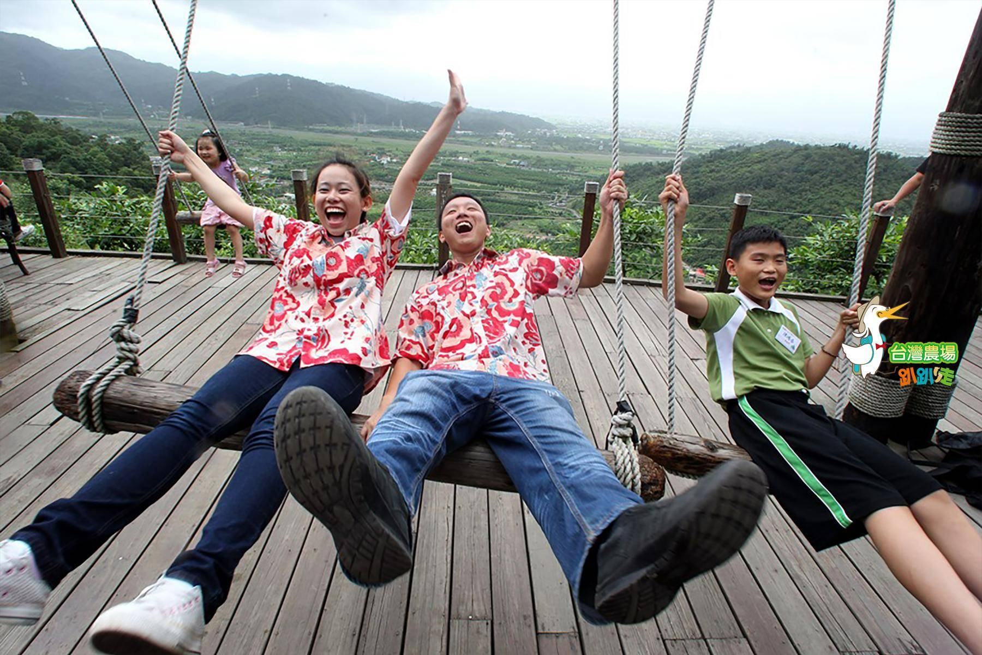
From the image, estimate how long the black sneaker shoe at pixel (x=343, y=487) really is. (in cm)
31cm.
Is the black sneaker shoe at pixel (x=343, y=487)'s width under 9cm? Reply YES or NO.
NO.
Tell me: the black sneaker shoe at pixel (x=343, y=487) or the wooden railing, which is nearer the camera?
The black sneaker shoe.
